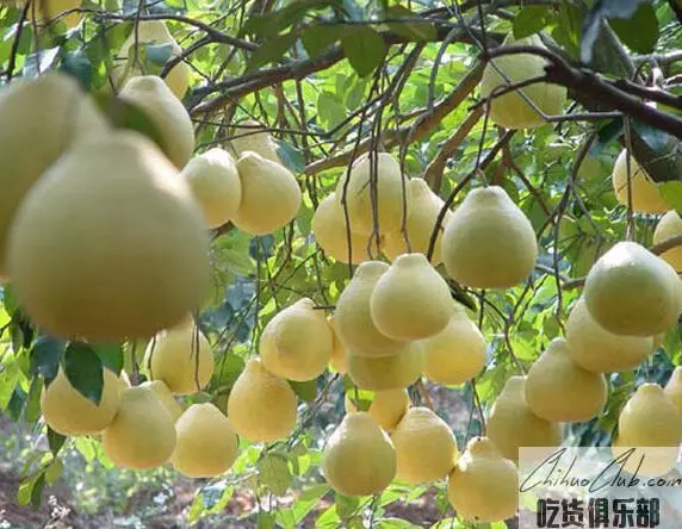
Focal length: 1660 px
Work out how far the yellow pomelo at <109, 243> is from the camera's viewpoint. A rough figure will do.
1.4m
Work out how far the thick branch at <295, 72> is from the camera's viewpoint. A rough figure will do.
2.9m
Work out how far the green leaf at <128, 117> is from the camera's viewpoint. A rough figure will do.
1.5m
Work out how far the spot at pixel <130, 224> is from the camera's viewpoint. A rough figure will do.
1.4m
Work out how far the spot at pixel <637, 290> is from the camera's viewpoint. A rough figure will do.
2.3m
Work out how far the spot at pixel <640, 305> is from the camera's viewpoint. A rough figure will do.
2.3m
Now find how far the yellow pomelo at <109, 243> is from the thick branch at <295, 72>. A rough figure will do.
1.6m
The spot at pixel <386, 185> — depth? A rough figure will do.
2.6m
